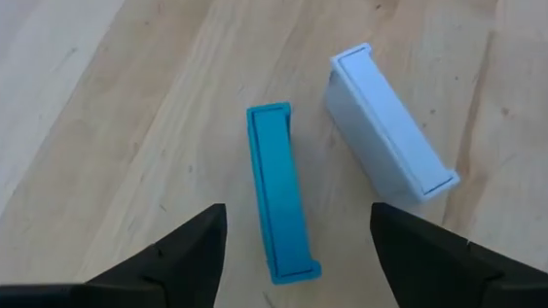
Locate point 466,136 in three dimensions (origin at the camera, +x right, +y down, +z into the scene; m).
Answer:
(0.087, -0.008, 0.143)

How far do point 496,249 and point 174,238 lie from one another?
5.08 inches

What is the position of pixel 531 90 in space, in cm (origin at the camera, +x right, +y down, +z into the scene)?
(11.9, -2.9, 14.7)

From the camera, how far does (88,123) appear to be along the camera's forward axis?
15.1 centimetres

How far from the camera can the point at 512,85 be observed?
5.83 inches

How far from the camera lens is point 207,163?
5.66 inches

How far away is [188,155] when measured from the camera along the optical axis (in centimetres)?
14.5

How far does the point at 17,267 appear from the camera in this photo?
135 millimetres

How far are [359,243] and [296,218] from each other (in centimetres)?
4.4

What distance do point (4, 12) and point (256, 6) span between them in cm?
13.9

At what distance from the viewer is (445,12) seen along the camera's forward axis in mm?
160

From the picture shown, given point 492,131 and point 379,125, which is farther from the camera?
point 492,131

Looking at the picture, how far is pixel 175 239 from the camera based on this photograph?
3.03 inches

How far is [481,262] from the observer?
64 mm

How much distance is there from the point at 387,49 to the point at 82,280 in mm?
176

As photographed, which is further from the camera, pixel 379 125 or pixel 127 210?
pixel 127 210

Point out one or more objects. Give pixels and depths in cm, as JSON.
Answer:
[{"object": "cyan bar", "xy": [280, 194], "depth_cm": 10.6}, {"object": "pale blue bar", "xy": [389, 140], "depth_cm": 10.7}]

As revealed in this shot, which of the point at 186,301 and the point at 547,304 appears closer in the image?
the point at 547,304
